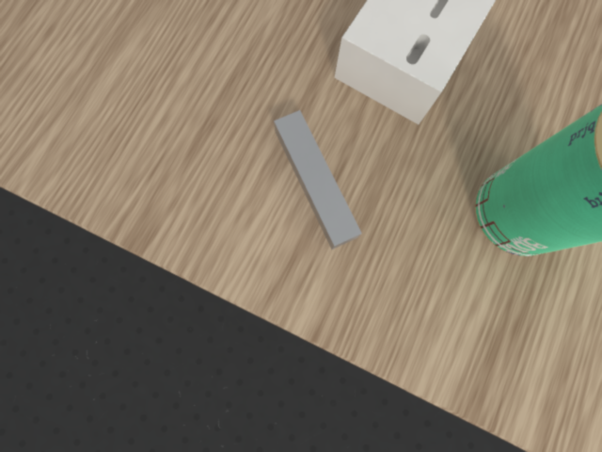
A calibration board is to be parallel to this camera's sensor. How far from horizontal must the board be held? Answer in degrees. 12
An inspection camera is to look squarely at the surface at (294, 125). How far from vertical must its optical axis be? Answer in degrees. 0
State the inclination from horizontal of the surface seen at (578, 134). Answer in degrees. 89
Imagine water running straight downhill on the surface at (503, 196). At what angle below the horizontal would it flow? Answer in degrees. 90
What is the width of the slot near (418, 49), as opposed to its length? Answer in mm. 8
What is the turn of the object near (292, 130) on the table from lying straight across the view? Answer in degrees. 65
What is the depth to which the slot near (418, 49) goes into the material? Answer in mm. 15
